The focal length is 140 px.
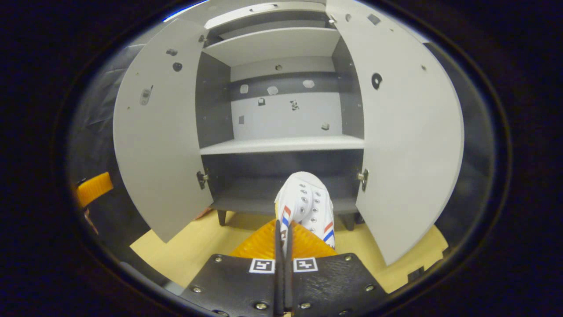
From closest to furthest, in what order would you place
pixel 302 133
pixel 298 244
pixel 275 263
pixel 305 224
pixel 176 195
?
pixel 275 263 → pixel 298 244 → pixel 305 224 → pixel 176 195 → pixel 302 133

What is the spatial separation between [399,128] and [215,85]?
0.61 m

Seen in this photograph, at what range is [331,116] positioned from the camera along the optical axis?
21.90 inches

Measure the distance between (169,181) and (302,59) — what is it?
2.420 ft

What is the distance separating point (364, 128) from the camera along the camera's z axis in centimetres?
29.9

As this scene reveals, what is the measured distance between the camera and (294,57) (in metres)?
0.49

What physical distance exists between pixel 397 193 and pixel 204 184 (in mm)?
489

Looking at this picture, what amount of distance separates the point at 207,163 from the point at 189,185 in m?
0.12

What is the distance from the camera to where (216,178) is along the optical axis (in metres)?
0.47

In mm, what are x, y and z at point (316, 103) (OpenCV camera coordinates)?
(151, -286, 552)

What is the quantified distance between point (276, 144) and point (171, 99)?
315 mm

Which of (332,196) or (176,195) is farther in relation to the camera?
(332,196)

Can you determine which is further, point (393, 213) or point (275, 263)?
point (393, 213)

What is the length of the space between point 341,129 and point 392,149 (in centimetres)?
40.2

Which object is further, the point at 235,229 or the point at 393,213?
the point at 235,229

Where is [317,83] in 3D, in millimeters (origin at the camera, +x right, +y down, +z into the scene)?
(158, -394, 522)

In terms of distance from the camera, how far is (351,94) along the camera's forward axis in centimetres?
37.8

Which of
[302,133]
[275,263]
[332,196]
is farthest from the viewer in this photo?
[302,133]

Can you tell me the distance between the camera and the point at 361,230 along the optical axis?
0.37m

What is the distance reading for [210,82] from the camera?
409 mm

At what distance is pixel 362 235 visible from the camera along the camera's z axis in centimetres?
34.6

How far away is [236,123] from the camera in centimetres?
62.7

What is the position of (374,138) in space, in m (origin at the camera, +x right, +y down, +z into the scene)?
(0.201, -0.058, 0.256)
